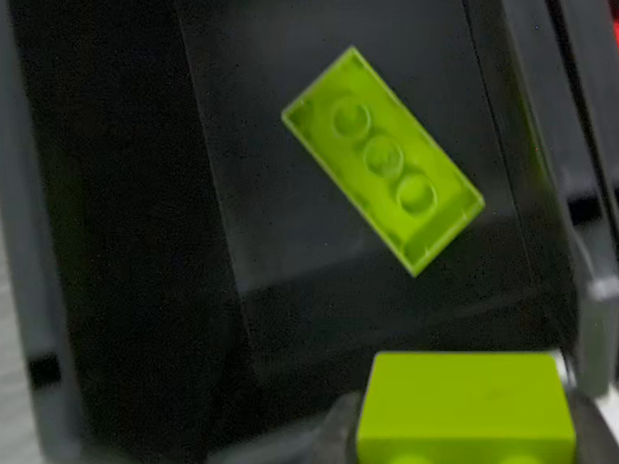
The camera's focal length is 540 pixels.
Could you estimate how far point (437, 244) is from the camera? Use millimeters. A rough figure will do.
169mm
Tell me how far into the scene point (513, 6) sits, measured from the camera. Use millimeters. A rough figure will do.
100mm
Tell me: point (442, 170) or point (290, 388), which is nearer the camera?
point (442, 170)
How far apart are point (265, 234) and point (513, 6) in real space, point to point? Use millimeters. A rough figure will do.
121mm
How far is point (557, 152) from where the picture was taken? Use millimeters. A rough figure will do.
100mm
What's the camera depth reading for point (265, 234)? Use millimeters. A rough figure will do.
199mm
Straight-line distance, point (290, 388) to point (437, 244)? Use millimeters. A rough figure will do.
70mm
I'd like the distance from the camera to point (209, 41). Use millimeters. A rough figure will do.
197mm
